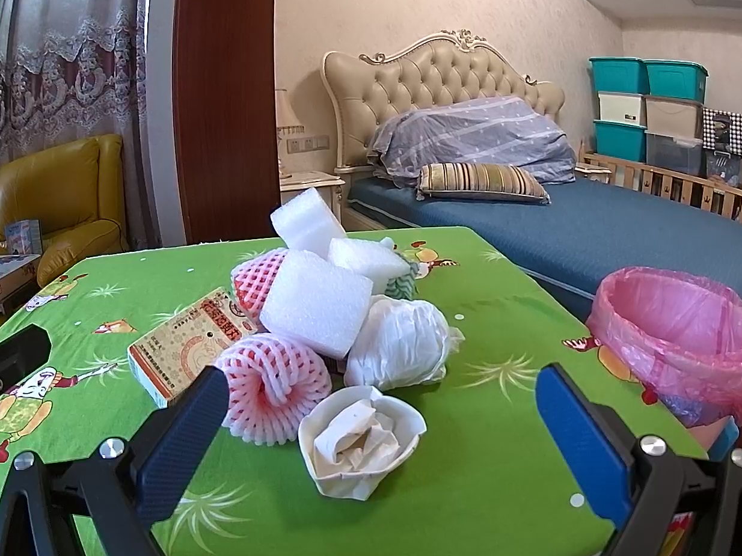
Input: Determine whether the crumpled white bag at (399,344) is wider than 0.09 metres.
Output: No
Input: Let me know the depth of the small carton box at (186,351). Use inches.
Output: 9.5 inches
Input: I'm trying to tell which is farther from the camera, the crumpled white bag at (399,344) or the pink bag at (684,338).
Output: The pink bag
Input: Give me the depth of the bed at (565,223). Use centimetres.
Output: 117.2 centimetres
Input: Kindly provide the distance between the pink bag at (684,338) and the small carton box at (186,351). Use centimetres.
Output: 58.1 centimetres
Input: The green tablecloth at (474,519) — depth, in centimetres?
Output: 17.1 centimetres
